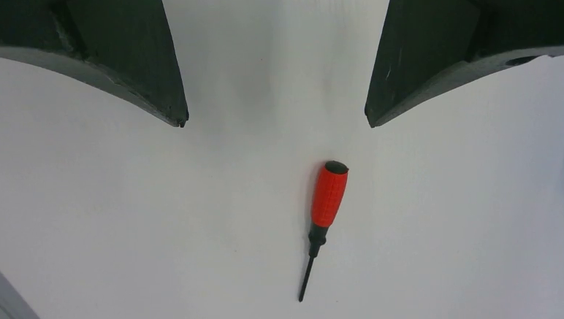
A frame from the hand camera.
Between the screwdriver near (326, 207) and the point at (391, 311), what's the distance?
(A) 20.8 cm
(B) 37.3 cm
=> A
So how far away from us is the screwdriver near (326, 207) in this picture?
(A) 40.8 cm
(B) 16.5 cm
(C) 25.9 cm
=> C
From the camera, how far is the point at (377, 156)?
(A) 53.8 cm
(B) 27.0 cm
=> B
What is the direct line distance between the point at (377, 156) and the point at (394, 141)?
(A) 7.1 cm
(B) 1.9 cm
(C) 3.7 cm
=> B
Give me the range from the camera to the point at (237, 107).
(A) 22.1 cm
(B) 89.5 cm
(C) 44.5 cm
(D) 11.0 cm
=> A
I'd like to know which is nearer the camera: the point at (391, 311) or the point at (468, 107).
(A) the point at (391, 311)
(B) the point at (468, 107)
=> B
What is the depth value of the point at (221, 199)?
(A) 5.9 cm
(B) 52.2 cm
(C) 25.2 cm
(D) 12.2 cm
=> C
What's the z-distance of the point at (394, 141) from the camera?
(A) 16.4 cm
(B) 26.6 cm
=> B
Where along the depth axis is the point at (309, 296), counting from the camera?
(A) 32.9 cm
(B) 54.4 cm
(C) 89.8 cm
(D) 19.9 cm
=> A
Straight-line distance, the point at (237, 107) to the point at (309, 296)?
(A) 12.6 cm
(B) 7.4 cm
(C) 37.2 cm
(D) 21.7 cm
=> D
